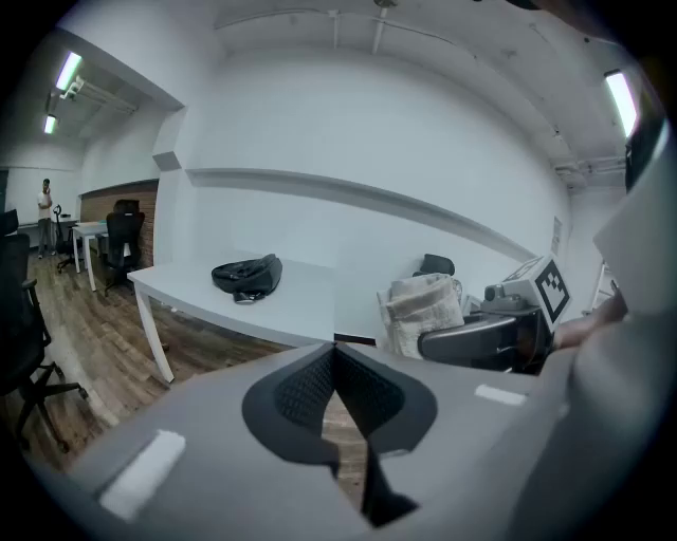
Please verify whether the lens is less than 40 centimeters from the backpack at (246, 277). No
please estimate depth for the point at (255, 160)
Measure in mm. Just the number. 1067
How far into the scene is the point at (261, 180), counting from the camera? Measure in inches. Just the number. 48.9
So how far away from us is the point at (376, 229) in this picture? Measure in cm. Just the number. 133.5
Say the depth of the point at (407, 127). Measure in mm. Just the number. 1008
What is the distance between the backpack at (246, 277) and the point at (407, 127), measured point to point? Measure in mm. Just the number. 1604
